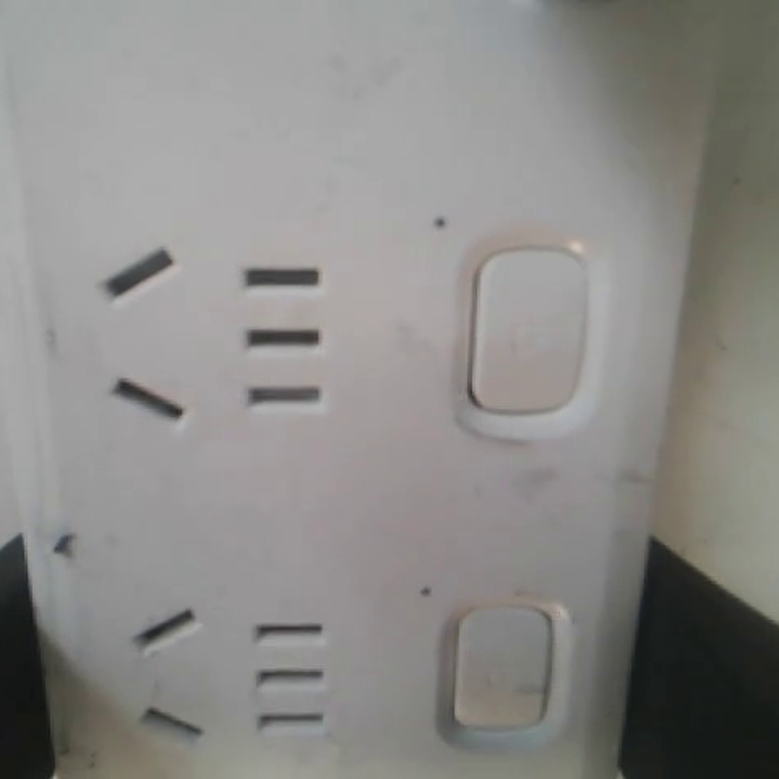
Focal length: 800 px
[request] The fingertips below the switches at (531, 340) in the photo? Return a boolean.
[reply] true
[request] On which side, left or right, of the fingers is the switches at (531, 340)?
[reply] right
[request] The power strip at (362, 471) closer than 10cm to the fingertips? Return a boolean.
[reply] true
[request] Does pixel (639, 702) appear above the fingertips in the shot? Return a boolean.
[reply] false
